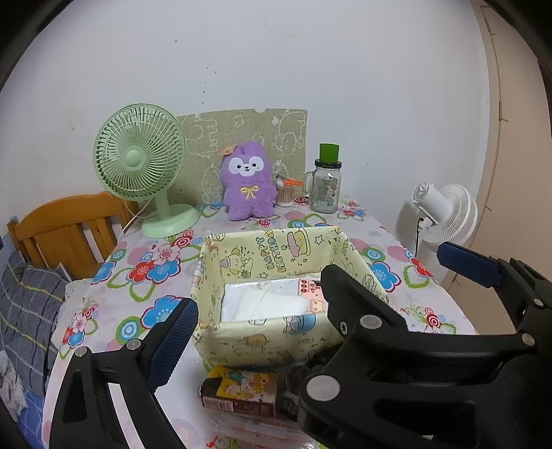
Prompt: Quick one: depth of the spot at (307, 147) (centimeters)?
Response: about 61 centimeters

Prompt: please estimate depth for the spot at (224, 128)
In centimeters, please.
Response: about 54 centimeters

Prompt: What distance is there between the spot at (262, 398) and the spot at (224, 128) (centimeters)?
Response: about 62 centimeters

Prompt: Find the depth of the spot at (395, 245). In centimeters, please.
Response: about 44 centimeters

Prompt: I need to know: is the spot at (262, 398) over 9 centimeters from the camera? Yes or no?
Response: yes

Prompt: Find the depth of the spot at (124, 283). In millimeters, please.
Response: about 332 millimeters

